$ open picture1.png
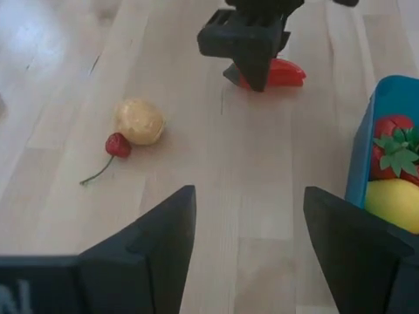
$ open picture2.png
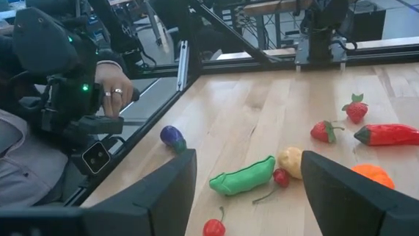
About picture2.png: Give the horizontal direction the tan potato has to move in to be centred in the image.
left
